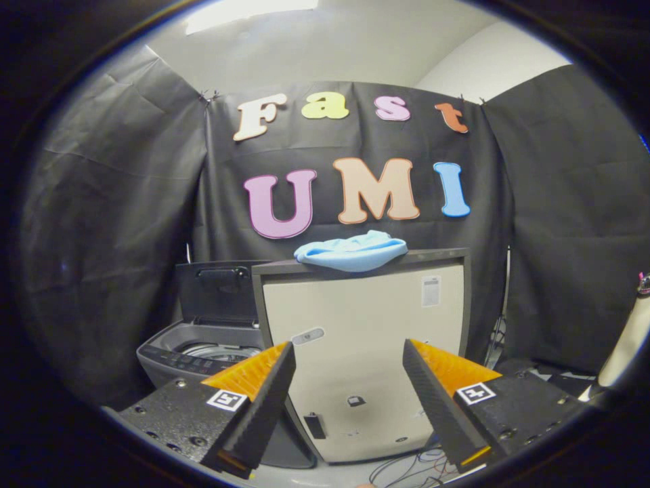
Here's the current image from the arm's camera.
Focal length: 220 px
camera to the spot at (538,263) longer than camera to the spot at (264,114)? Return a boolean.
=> False
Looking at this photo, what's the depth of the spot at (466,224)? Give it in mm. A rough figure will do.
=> About 812mm.
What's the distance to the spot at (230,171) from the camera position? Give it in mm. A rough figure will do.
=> About 889mm.
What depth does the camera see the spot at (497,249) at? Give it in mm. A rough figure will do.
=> About 807mm.
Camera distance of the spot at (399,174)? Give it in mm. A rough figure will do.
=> About 822mm.
